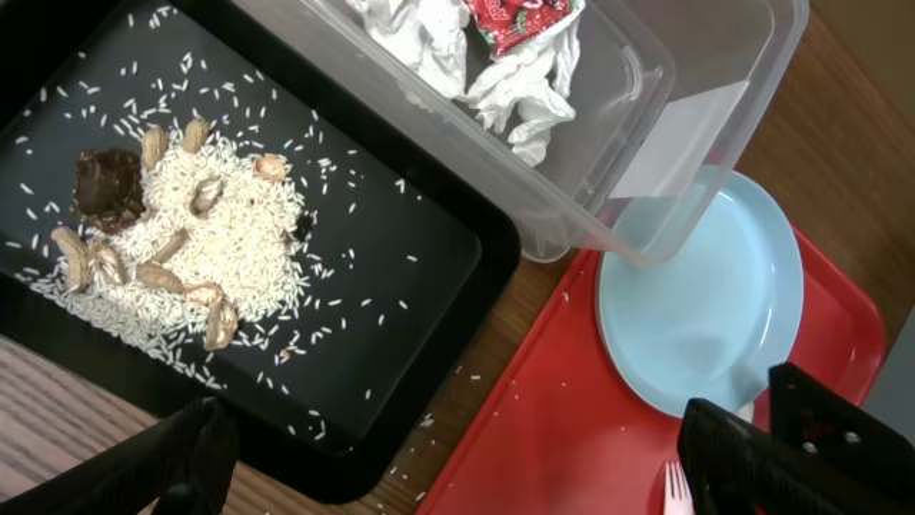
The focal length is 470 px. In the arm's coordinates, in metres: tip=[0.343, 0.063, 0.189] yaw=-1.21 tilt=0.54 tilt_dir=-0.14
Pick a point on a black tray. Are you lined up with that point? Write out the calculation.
Black tray: at (433, 222)
Where the gripper would land: (365, 316)
Gap right in the picture ≈ 0.042 m
Gap up in the picture ≈ 0.059 m
Picture right, in the arm's axes = (cos(yaw), sin(yaw)) = (cos(-1.21), sin(-1.21)) = (0.353, -0.936)
Picture up, in the arm's axes = (-sin(yaw), cos(yaw)) = (0.936, 0.353)
Move = gap right × picture right + gap up × picture up = 0.042 × (0.353, -0.936) + 0.059 × (0.936, 0.353) = (0.070, -0.018) m
Target = tip + move = (0.343, 0.063) + (0.070, -0.018) = (0.413, 0.045) m
Distance to move = √(0.070² + (-0.018)²) = 0.072 m
Lined up (within 0.02 m)? 0.072 ≥ 0.02, so no
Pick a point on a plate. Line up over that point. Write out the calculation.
Plate: at (701, 312)
Where the gripper would land: (365, 316)
Gap right in the picture ≈ 0.253 m
Gap up in the picture ≈ -0.001 m
Picture right, in the arm's axes = (cos(yaw), sin(yaw)) = (cos(-1.21), sin(-1.21)) = (0.353, -0.936)
Picture up, in the arm's axes = (-sin(yaw), cos(yaw)) = (0.936, 0.353)
Move = gap right × picture right + gap up × picture up = 0.253 × (0.353, -0.936) + (-0.001) × (0.936, 0.353) = (0.088, -0.237) m
Target = tip + move = (0.343, 0.063) + (0.088, -0.237) = (0.431, -0.174) m
Distance to move = √(0.088² + (-0.237)²) = 0.253 m
Lined up already (within 0.02 m)? 0.253 ≥ 0.02, so no
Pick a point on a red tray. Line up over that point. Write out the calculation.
Red tray: at (566, 444)
Where the gripper would land: (365, 316)
Gap right in the picture ≈ 0.140 m
Gap up in the picture ≈ -0.093 m
Picture right, in the arm's axes = (cos(yaw), sin(yaw)) = (cos(-1.21), sin(-1.21)) = (0.353, -0.936)
Picture up, in the arm's axes = (-sin(yaw), cos(yaw)) = (0.936, 0.353)
Move = gap right × picture right + gap up × picture up = 0.140 × (0.353, -0.936) + (-0.093) × (0.936, 0.353) = (-0.038, -0.164) m
Target = tip + move = (0.343, 0.063) + (-0.038, -0.164) = (0.305, -0.101) m
Distance to move = √((-0.038)² + (-0.164)²) = 0.168 m
Lined up already (within 0.02 m)? 0.168 ≥ 0.02, so no
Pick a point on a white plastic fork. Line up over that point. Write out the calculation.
White plastic fork: at (675, 488)
Where the gripper would land: (365, 316)
Gap right in the picture ≈ 0.231 m
Gap up in the picture ≈ -0.134 m
Picture right, in the arm's axes = (cos(yaw), sin(yaw)) = (cos(-1.21), sin(-1.21)) = (0.353, -0.936)
Picture up, in the arm's axes = (-sin(yaw), cos(yaw)) = (0.936, 0.353)
Move = gap right × picture right + gap up × picture up = 0.231 × (0.353, -0.936) + (-0.134) × (0.936, 0.353) = (-0.044, -0.264) m
Target = tip + move = (0.343, 0.063) + (-0.044, -0.264) = (0.299, -0.201) m
Distance to move = √((-0.044)² + (-0.264)²) = 0.268 m
Lined up already (within 0.02 m)? 0.268 ≥ 0.02, so no
